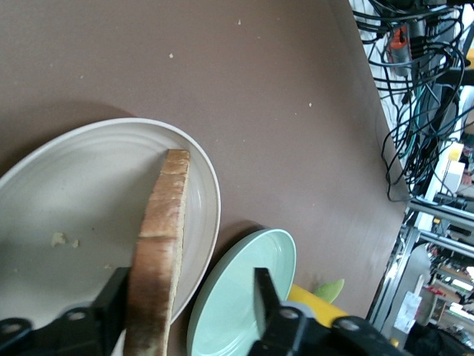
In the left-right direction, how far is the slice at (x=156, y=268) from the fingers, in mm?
Just about 14 millimeters to the left.
